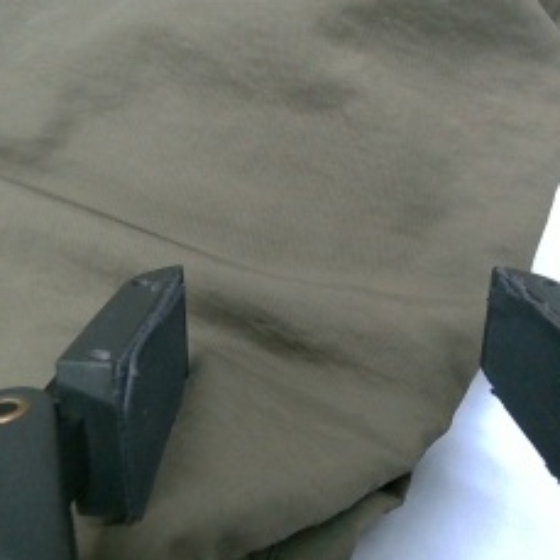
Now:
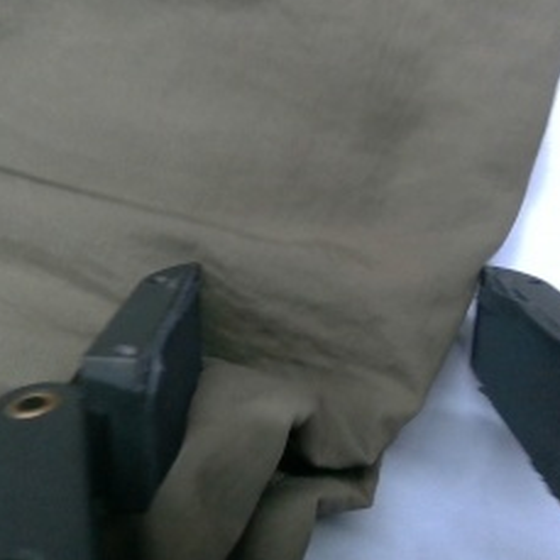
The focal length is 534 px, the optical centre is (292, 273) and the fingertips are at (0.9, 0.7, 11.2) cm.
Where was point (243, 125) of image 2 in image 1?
[304, 202]
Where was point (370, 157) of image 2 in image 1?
[404, 238]
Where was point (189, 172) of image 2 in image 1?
[257, 233]
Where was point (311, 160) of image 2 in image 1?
[357, 236]
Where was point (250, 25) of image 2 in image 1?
[318, 126]
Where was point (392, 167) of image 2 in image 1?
[420, 247]
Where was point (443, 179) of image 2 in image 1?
[463, 257]
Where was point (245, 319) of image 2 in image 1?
[296, 349]
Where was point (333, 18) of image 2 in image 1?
[385, 129]
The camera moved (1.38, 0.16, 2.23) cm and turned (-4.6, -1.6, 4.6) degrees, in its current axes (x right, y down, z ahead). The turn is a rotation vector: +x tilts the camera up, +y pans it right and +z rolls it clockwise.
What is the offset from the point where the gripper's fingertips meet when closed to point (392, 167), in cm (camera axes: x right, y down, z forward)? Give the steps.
Match in image 1: (420, 247)
Lens distortion: small
With the camera's turn undone = (420, 247) rotated by (4.6, 1.6, -4.6) degrees = (433, 192)
Parallax in x = 433 - 392 = 41 px
Pixels from centre = 433 - 292 = 141 px
Depth = (focal length * move right - pixels from centre * move ahead) / parallax = (534 * 1.38 - 141 * 2.23) / 41 = (736.92 - 314.43) / 41 = 422.49 / 41 = 10.3 cm
Right of the camera = (x - centre x) * depth / focal length = (392 - 292) * 10.3 / 534 = 1.9 cm
Down from the camera = (y - centre y) * depth / focal length = (167 - 273) * 10.3 / 534 = -2.0 cm
Offset = (right, down, depth) - fingertips = (1.9, -2.0, 10.3) - (0.9, 0.7, 11.2) = (1.0, -2.7, -0.9) cm
Between the fingers? no
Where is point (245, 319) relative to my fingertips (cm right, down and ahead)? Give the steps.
Match in image 1: (296, 349)
Lens distortion: small
With the camera's turn undone = (296, 349) rotated by (4.6, 1.6, -4.6) degrees = (315, 305)
Parallax in x = 315 - 245 = 70 px
Pixels from centre = 315 - 292 = 23 px
Depth = (focal length * move right - pixels from centre * move ahead) / parallax = (534 * 1.38 - 23 * 2.23) / 70 = (736.92 - 51.29) / 70 = 685.63 / 70 = 9.8 cm
Right of the camera = (x - centre x) * depth / focal length = (245 - 292) * 9.8 / 534 = -0.9 cm
Down from the camera = (y - centre y) * depth / focal length = (319 - 273) * 9.8 / 534 = 0.8 cm
Offset = (right, down, depth) - fingertips = (-0.9, 0.8, 9.8) - (0.9, 0.7, 11.2) = (-1.8, 0.1, -1.4) cm
Between the fingers? yes
